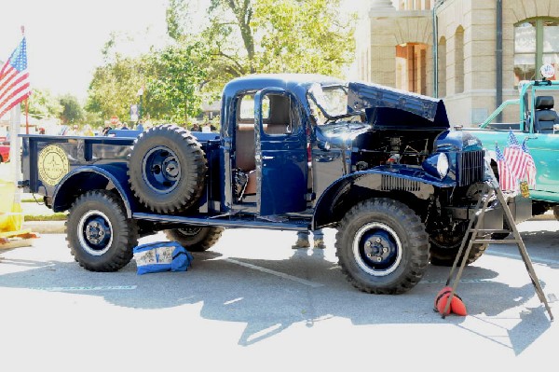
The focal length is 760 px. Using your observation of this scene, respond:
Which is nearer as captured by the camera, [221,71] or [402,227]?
[402,227]

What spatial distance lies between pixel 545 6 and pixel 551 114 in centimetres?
1163

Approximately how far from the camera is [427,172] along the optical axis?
740 centimetres

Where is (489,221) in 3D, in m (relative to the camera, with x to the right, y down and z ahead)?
(1.97, 0.33, 7.16)

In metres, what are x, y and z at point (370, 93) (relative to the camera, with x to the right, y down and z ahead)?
(0.92, -0.93, 7.75)

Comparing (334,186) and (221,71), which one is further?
(221,71)

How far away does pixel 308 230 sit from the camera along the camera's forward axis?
7.79 metres

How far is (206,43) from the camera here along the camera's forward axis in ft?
126

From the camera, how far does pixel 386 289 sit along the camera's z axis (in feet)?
24.0

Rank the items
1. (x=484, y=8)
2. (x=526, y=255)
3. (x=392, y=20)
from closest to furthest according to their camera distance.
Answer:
1. (x=526, y=255)
2. (x=484, y=8)
3. (x=392, y=20)

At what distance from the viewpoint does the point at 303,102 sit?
8.08 metres

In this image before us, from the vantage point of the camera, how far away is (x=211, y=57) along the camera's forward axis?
37969 mm

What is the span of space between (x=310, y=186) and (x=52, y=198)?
3.27 metres

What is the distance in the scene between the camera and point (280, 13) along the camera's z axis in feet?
87.5

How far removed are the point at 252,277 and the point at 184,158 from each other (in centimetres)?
154

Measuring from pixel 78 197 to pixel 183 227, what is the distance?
4.27 ft

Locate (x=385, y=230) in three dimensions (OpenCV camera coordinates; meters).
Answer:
(1.02, 0.43, 7.40)

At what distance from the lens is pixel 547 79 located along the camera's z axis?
1164cm

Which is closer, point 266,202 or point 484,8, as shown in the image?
point 266,202

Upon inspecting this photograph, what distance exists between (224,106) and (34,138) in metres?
2.53

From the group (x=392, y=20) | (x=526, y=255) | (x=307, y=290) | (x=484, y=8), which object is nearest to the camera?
(x=526, y=255)

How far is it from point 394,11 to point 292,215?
20354mm

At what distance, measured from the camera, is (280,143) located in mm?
7957
